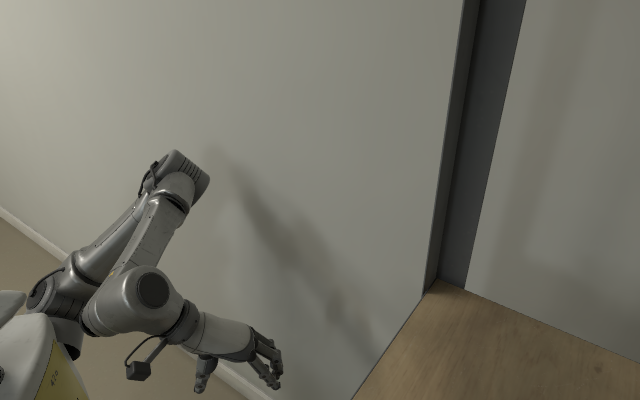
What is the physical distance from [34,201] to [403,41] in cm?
207.7

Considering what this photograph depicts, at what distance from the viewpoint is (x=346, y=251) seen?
2.926ft

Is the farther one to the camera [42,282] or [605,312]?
[42,282]

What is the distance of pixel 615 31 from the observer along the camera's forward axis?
0.462m

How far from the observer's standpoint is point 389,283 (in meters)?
0.861

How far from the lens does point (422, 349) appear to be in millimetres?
449

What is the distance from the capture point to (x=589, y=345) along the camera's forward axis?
447 millimetres

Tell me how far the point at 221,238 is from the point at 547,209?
2.680 ft

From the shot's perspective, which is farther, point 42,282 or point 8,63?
point 8,63

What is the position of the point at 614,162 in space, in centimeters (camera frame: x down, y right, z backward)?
(-4.5, 35.1, -52.2)

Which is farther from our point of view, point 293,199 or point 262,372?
point 293,199

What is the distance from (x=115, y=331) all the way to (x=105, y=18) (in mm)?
756

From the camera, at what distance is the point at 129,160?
127.6 cm

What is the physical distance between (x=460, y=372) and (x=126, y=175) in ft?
3.902

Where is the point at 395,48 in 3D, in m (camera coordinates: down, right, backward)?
(-0.214, 0.107, -0.618)

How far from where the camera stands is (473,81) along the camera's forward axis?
15.62 inches

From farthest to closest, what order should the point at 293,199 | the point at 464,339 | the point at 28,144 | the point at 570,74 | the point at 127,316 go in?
the point at 28,144
the point at 293,199
the point at 127,316
the point at 570,74
the point at 464,339

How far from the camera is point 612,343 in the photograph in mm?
636

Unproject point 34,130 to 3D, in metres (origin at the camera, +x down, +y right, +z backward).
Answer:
(-0.257, -1.055, -1.620)

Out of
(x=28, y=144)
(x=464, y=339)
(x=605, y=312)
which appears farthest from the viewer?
(x=28, y=144)

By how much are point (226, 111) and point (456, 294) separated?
0.606 metres

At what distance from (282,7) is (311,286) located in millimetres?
607

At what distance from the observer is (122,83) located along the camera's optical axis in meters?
1.097
